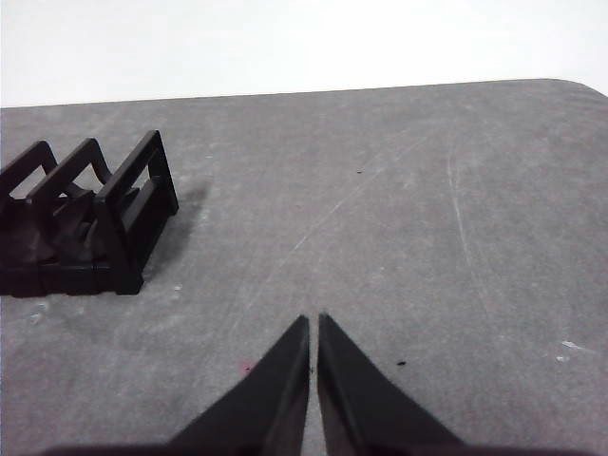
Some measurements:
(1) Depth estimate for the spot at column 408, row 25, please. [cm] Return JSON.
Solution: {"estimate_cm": 64.0}
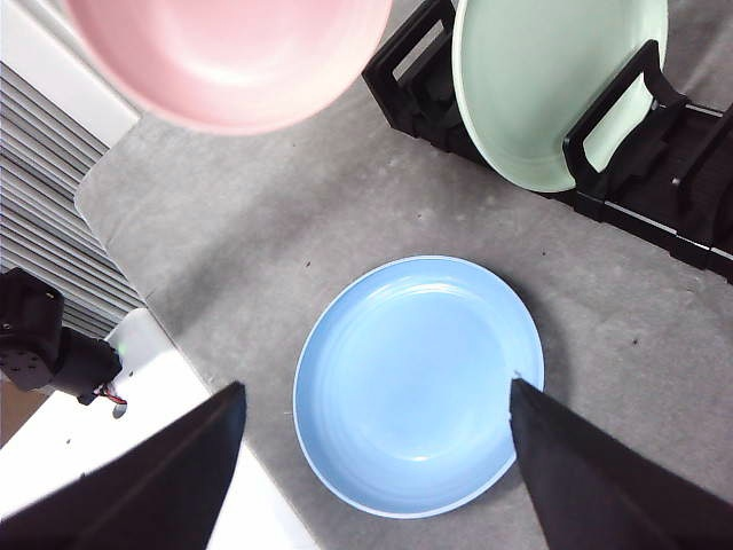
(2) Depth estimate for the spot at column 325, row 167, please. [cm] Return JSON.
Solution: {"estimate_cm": 57.6}
